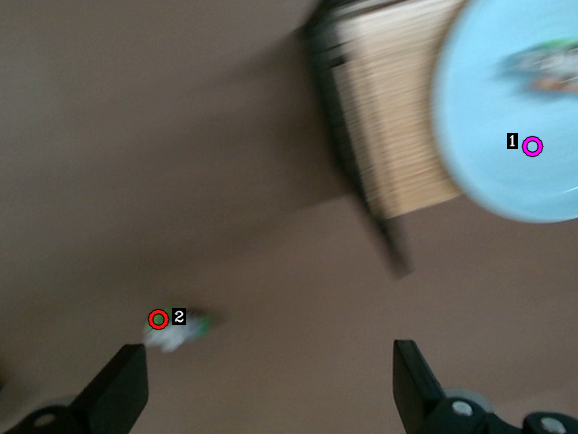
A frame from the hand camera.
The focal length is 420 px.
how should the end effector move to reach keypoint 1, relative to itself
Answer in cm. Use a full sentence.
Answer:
For the tool tip to get to keypoint 1, move it 18 centimeters right, 8 centimeters up and 14 centimeters forward.
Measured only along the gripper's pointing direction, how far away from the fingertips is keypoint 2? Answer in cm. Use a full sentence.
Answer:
The forward offset of keypoint 2 from the gripper's fingertips along the approach axis is 32 centimeters.
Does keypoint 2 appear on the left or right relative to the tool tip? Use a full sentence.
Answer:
Keypoint 2 is positioned to the gripper's left.
